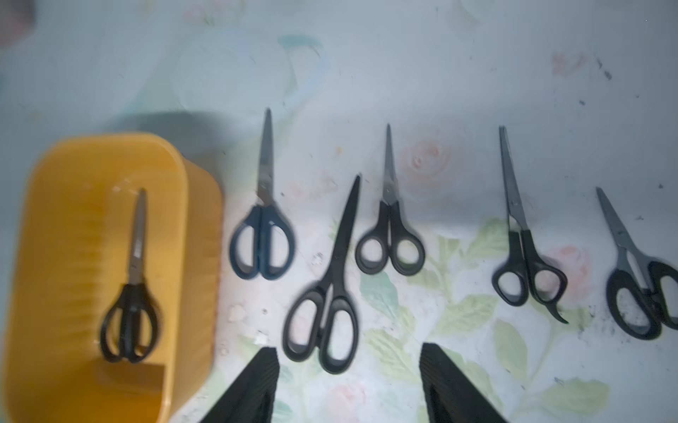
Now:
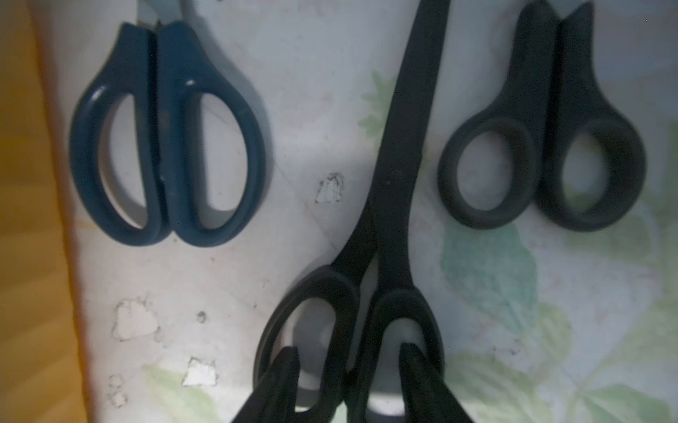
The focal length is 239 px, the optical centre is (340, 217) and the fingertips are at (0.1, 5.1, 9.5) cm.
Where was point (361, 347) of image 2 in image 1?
[325, 322]
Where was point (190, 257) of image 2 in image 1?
[263, 285]
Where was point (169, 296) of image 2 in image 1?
[252, 302]
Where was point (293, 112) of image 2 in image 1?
[305, 231]
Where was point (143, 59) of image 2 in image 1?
[258, 215]
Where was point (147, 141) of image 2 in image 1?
[256, 241]
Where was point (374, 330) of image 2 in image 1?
[331, 313]
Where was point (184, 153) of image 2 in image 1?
[267, 246]
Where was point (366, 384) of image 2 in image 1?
[326, 337]
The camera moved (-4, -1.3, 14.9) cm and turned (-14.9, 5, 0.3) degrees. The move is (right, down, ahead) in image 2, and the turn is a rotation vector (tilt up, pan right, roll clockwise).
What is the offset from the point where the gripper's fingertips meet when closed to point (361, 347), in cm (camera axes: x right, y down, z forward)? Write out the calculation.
Same point in image 1: (325, 322)
Lens distortion: small
Without the rotation = (325, 322) rotated by (14.9, -5, -0.3) degrees = (306, 255)
Disparity in y = 255 - 347 = -92 px
Pixels from centre = 255 - 217 = 38 px
Depth = (focal length * move down - pixels from centre * move ahead) / disparity = (239 * (-1.3) - 38 * 14.9) / (-92) = (-310.7 - 566.2) / (-92) = -876.9 / (-92) = 9.5 cm
Right of the camera ~ 0.8 cm
Down from the camera ~ 4.9 cm
From the fingertips = (right, down, depth) - fingertips = (0.8, 4.9, 9.5) - (0.1, 5.1, 9.5) = (0.7, -0.2, 0.0) cm
Would closing now pinch that exact spot? yes
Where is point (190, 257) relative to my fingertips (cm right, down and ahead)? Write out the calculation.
Same point in image 1: (263, 285)
Lens distortion: small
Without the rotation = (263, 285) rotated by (14.9, -5, -0.3) degrees = (243, 223)
Disparity in x = 243 - 190 = 53 px
Pixels from centre = 243 - 340 = -97 px
Depth = (focal length * move right - pixels from centre * move ahead) / disparity = (239 * (-4) - (-97) * 14.9) / 53 = (-956 - (-1445.3)) / 53 = 489.3 / 53 = 9.2 cm
Right of the camera = (x - centre x) * depth / focal length = (190 - 340) * 9.2 / 239 = -5.8 cm
Down from the camera = (y - centre y) * depth / focal length = (257 - 217) * 9.2 / 239 = 1.5 cm
From the fingertips = (right, down, depth) - fingertips = (-5.8, 1.5, 9.2) - (0.1, 5.1, 9.5) = (-5.9, -3.6, -0.3) cm
Would closing now pinch that exact spot? no
